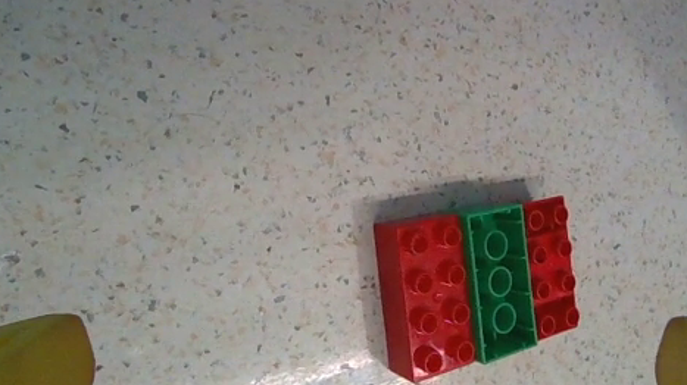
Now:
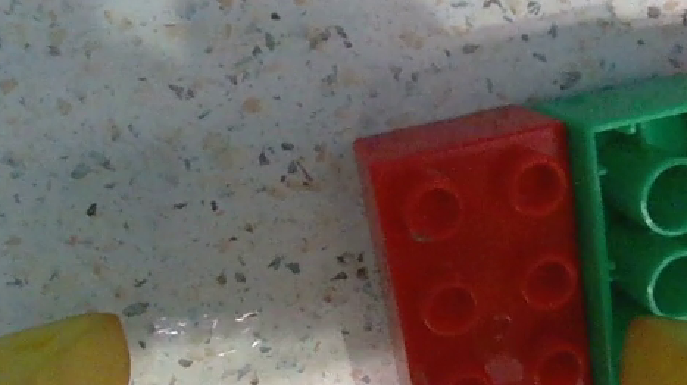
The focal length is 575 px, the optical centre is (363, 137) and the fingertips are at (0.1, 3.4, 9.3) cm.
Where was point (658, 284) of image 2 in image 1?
[491, 280]
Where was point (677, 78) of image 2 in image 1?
[490, 204]
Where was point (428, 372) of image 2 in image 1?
[415, 311]
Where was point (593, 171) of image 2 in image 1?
[469, 232]
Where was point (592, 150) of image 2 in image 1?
[468, 224]
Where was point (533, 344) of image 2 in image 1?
[451, 302]
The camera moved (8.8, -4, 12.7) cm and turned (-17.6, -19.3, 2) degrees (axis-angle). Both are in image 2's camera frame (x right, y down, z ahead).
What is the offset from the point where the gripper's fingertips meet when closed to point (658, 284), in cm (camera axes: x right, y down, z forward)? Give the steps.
Match in image 1: (491, 280)
Lens distortion: small
Corrected for the turn = (491, 280) rotated by (17.6, 19.3, -2) degrees = (716, 98)
Parallax in y = 98 - 284 = -186 px
Pixels from centre = 98 - 137 = -39 px
Depth = (focal length * move down - pixels from centre * move ahead) / parallax = (575 * (-4) - (-39) * 12.7) / (-186) = (-2300 - (-495.3)) / (-186) = -1804.7 / (-186) = 9.7 cm
Right of the camera = (x - centre x) * depth / focal length = (658 - 363) * 9.7 / 575 = 5.0 cm
Down from the camera = (y - centre y) * depth / focal length = (284 - 137) * 9.7 / 575 = 2.5 cm
Offset = (right, down, depth) - fingertips = (5.0, 2.5, 9.7) - (0.1, 3.4, 9.3) = (4.9, -0.9, 0.4) cm
Between the fingers? maybe
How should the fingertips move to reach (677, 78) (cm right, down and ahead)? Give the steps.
Match in image 1: (490, 204)
Lens distortion: small
Corrected for the turn = (490, 204) rotated by (17.6, 19.3, -2) degrees = (723, 11)
Parallax in y = 11 - 78 = -67 px
Pixels from centre = 11 - 137 = -126 px
Depth = (focal length * move down - pixels from centre * move ahead) / parallax = (575 * (-4) - (-126) * 12.7) / (-67) = (-2300 - (-1600.2)) / (-67) = -699.8 / (-67) = 10.4 cm
Right of the camera = (x - centre x) * depth / focal length = (677 - 363) * 10.4 / 575 = 5.7 cm
Down from the camera = (y - centre y) * depth / focal length = (78 - 137) * 10.4 / 575 = -1.1 cm
Offset = (right, down, depth) - fingertips = (5.7, -1.1, 10.4) - (0.1, 3.4, 9.3) = (5.6, -4.5, 1.1) cm
Between the fingers? no
